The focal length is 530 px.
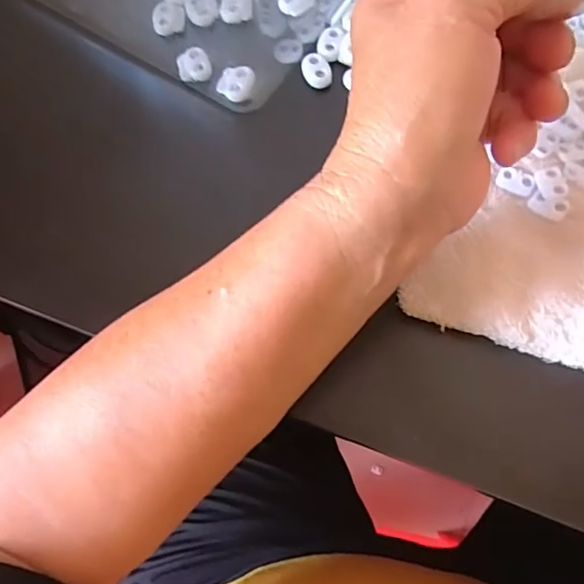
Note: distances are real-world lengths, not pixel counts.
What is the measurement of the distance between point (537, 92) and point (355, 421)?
0.167 meters

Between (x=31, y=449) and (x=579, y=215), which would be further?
(x=579, y=215)

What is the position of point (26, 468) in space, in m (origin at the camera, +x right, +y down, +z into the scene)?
(-0.105, 0.070, 0.210)

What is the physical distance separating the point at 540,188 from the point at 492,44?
11.0cm

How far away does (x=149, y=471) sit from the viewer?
0.202 meters

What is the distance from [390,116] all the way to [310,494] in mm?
357

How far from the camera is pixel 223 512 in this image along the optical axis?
41.3 centimetres

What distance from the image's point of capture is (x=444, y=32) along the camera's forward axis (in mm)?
172

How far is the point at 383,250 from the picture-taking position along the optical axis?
0.190 meters

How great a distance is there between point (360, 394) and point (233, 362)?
91mm

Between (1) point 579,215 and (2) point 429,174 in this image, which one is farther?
(1) point 579,215

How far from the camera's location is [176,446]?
0.201 metres

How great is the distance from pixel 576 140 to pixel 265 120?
0.171m

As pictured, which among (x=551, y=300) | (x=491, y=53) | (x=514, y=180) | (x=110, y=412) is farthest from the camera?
(x=514, y=180)

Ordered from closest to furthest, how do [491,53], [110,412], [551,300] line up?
[491,53] < [110,412] < [551,300]

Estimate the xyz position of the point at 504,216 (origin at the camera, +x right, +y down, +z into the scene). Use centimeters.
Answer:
(10.6, -3.8, 26.4)

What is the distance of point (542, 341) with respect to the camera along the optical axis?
246 mm

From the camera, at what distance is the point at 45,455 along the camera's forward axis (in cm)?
20.9

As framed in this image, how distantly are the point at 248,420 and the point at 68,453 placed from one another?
70mm

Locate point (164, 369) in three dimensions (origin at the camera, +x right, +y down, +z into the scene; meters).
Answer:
(-0.048, 0.029, 0.202)

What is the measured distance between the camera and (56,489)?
20.7 centimetres

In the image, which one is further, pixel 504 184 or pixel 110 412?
pixel 504 184

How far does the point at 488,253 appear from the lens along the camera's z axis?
0.255m
